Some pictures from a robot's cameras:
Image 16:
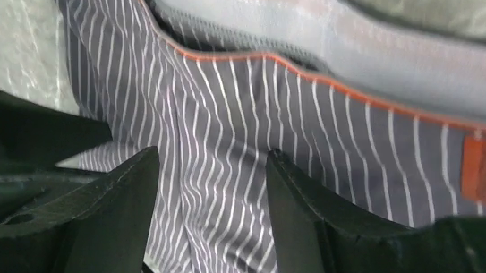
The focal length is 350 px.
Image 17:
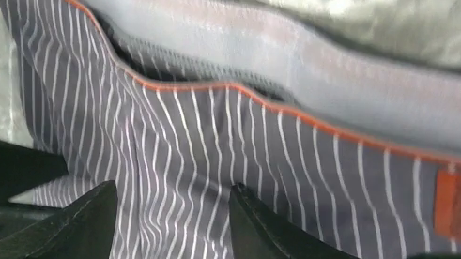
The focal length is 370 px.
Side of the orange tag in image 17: right.
